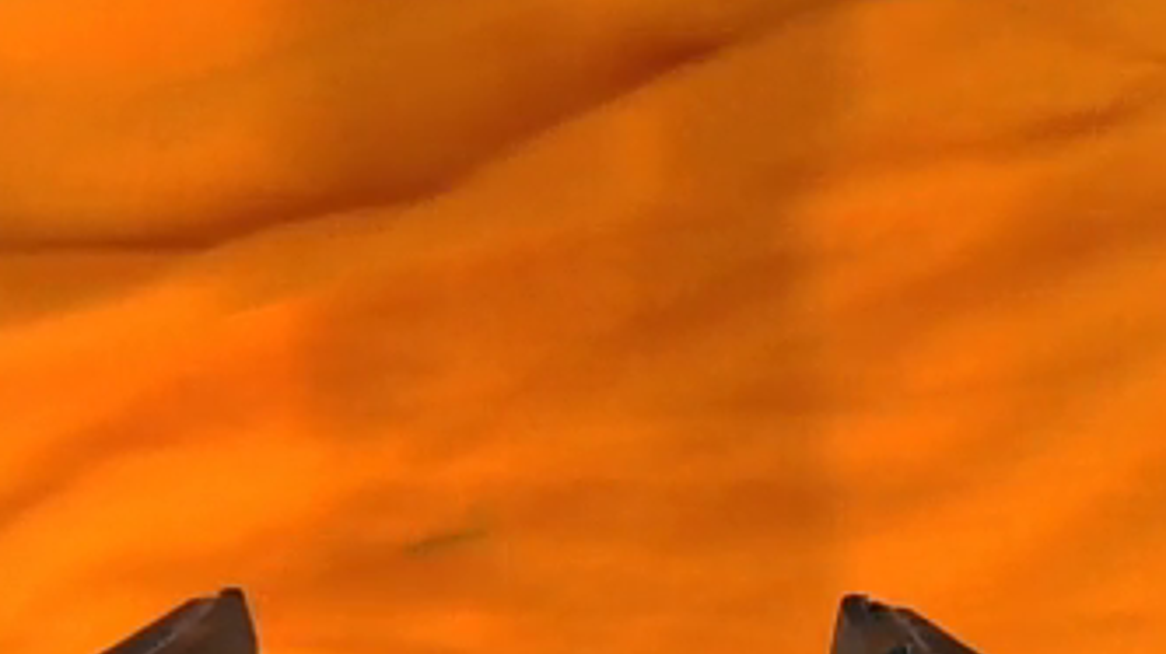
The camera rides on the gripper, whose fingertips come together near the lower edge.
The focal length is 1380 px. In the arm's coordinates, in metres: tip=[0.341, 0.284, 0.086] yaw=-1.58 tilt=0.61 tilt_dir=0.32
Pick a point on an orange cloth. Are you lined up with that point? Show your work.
Orange cloth: at (551, 162)
Going straight down, the gripper lands at: (637, 479)
Error right in the picture ≈ -0.012 m
Error up in the picture ≈ 0.046 m
Picture right, in the arm's axes = (cos(yaw), sin(yaw)) = (cos(-1.58), sin(-1.58)) = (-0.009, -1.000)
Picture up, in the arm's axes = (-sin(yaw), cos(yaw)) = (1.000, -0.009)
Move = error right × picture right + error up × picture up = -0.012 × (-0.009, -1.000) + 0.046 × (1.000, -0.009) = (0.046, 0.012) m
Target = tip + move = (0.341, 0.284) + (0.046, 0.012) = (0.387, 0.296) m
Length of the move = √(0.046² + 0.012²) = 0.048 m
Lined up (within 0.02 m)? 0.048 ≥ 0.02, so no
